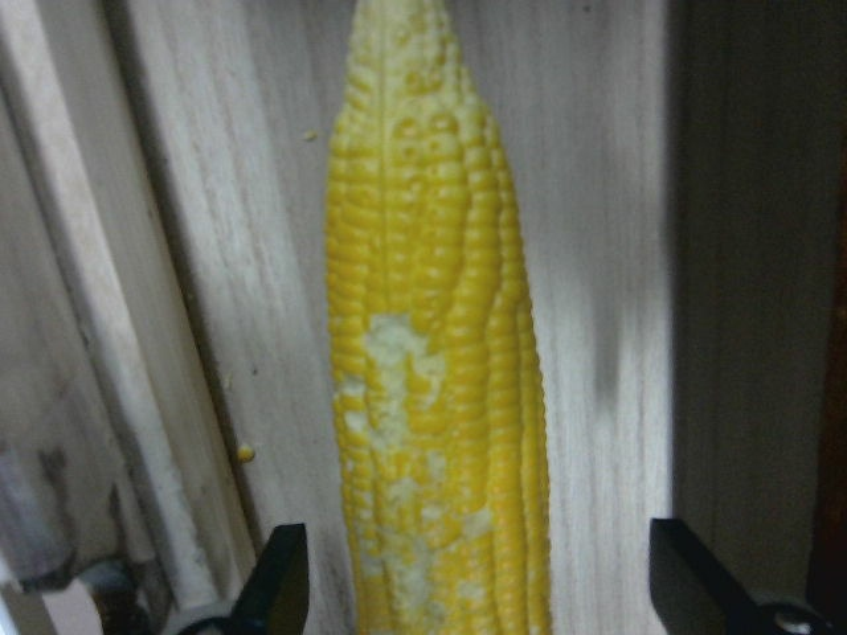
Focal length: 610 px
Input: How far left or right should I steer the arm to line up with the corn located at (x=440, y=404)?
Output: 0.010 metres to the left.
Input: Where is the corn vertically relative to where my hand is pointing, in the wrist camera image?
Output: 0.047 metres up.
